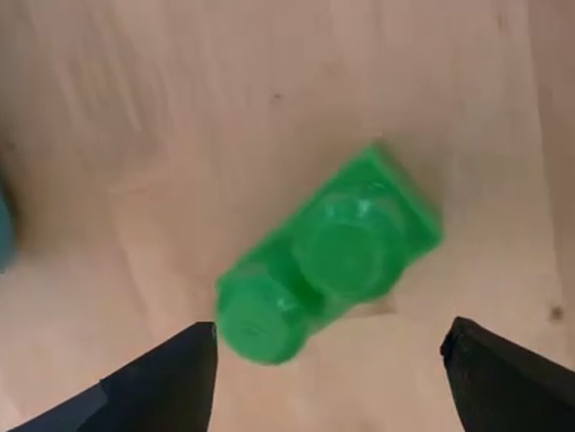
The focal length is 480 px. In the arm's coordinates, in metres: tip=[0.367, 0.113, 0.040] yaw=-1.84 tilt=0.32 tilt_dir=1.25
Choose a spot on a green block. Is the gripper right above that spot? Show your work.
Green block: pixel (326, 256)
Where the gripper would land: (355, 313)
Error right in the image ≈ -0.005 m
Error up in the image ≈ 0.018 m
Image right, in the arm's axes = (cos(yaw), sin(yaw)) = (cos(-1.84), sin(-1.84)) = (-0.266, -0.964)
Image up, in the arm's axes = (-sin(yaw), cos(yaw)) = (0.964, -0.266)
Move = error right × image right + error up × image up = -0.005 × (-0.266, -0.964) + 0.018 × (0.964, -0.266) = (0.019, 0.000) m
Target = tip + move = (0.367, 0.113) + (0.019, 0.000) = (0.386, 0.113) m
Length of the move = √(0.019² + 0.000²) = 0.019 m
Lined up (within 0.02 m)? 0.019 < 0.02, so yes
